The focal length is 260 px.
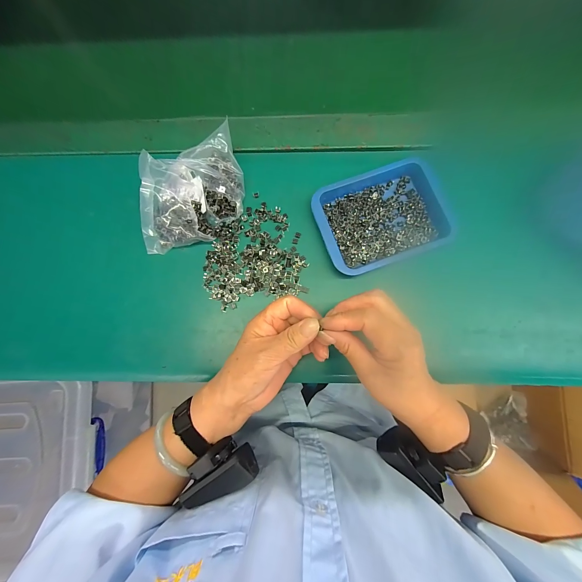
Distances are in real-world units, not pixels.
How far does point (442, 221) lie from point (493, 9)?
2.991ft

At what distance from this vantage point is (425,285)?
0.338 meters

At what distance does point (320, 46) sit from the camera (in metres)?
0.387

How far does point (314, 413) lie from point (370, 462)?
132mm

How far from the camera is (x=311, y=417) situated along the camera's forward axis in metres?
0.385

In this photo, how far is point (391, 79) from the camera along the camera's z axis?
0.388 metres

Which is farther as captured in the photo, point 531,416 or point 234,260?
point 531,416

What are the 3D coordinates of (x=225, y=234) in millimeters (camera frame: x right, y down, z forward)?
(-84, -73, 339)

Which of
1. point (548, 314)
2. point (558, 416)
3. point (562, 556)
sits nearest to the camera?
point (562, 556)

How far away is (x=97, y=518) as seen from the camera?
9.02 inches

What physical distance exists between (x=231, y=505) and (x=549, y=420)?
1.070 metres

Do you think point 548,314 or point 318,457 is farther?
point 548,314

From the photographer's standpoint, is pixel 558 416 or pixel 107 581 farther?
pixel 558 416

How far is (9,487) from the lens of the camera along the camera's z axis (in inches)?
26.53

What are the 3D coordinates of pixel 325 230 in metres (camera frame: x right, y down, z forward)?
(0.042, -0.073, 0.319)

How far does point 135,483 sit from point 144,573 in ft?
0.246

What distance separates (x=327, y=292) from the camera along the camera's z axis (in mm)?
332

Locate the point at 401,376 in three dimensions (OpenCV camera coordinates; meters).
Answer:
(0.089, 0.068, 0.212)

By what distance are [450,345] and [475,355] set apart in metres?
0.029

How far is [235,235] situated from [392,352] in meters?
0.235

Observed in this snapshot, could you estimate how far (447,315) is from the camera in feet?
1.077

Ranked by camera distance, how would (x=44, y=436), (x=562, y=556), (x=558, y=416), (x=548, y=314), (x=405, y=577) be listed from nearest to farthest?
(x=405, y=577), (x=562, y=556), (x=548, y=314), (x=44, y=436), (x=558, y=416)

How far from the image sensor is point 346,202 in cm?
34.0
